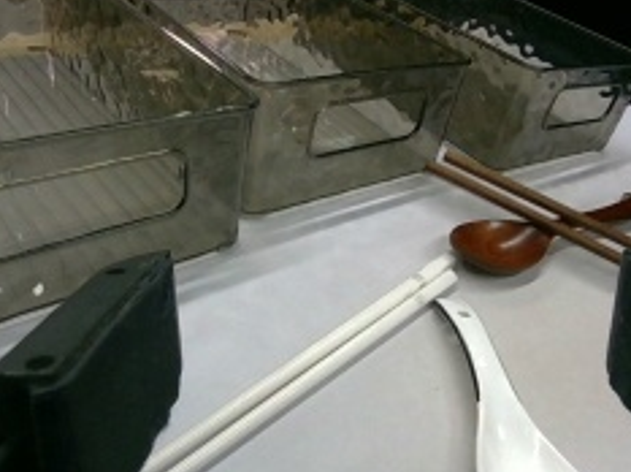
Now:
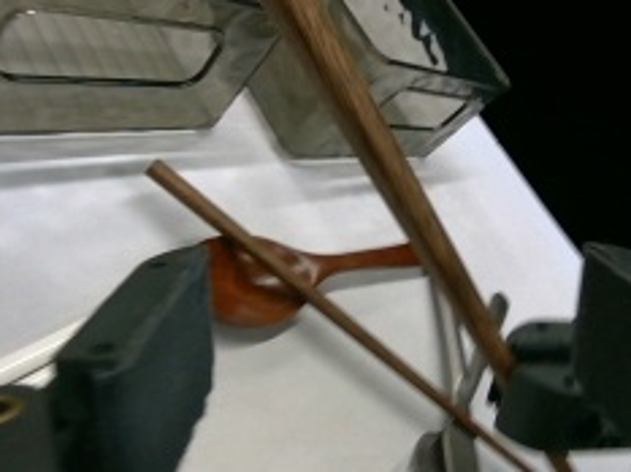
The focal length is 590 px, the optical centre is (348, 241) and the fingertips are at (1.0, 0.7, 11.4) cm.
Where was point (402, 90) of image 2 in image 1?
[561, 91]
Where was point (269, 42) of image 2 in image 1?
[454, 91]
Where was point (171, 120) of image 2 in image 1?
[407, 168]
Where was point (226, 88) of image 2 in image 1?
[434, 135]
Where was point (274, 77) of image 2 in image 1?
[464, 120]
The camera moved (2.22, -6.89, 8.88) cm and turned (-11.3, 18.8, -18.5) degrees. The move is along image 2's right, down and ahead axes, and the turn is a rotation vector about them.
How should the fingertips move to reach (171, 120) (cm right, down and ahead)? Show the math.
Match in image 1: (407, 168)
Lens distortion: small
Corrected for the turn = (407, 168) rotated by (11.3, -18.8, 18.5) degrees = (253, 36)
Parallax in y = 36 - 120 = -84 px
Pixels from centre = 36 - 241 = -205 px
Depth = (focal length × move down - pixels from centre × move ahead) / parallax = (590 × (-6.89) - (-205) × 8.88) / (-84) = (-4065.1 - (-1820.4)) / (-84) = -2244.7 / (-84) = 26.7 cm
Right of the camera = (x - centre x) × depth / focal length = (171 - 348) × 26.7 / 590 = -8.0 cm
Down from the camera = (y - centre y) × depth / focal length = (120 - 241) × 26.7 / 590 = -5.5 cm
Offset = (right, down, depth) - fingertips = (-8.0, -5.5, 26.7) - (1.0, 0.7, 11.4) = (-9.0, -6.2, 15.3) cm
If I closed now, would that point be between the fingertips? no
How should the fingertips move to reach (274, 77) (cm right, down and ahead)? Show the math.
Match in image 1: (464, 120)
Lens distortion: small
Corrected for the turn = (464, 120) rotated by (11.3, -18.8, 18.5) degrees = (325, 11)
Parallax in y = 11 - 77 = -66 px
Pixels from centre = 11 - 241 = -230 px
Depth = (focal length × move down - pixels from centre × move ahead) / parallax = (590 × (-6.89) - (-230) × 8.88) / (-66) = (-4065.1 - (-2042.4)) / (-66) = -2022.7 / (-66) = 30.6 cm
Right of the camera = (x - centre x) × depth / focal length = (274 - 348) × 30.6 / 590 = -3.8 cm
Down from the camera = (y - centre y) × depth / focal length = (77 - 241) × 30.6 / 590 = -8.5 cm
Offset = (right, down, depth) - fingertips = (-3.8, -8.5, 30.6) - (1.0, 0.7, 11.4) = (-4.8, -9.2, 19.2) cm
If I closed now, would that point be between the fingertips? no
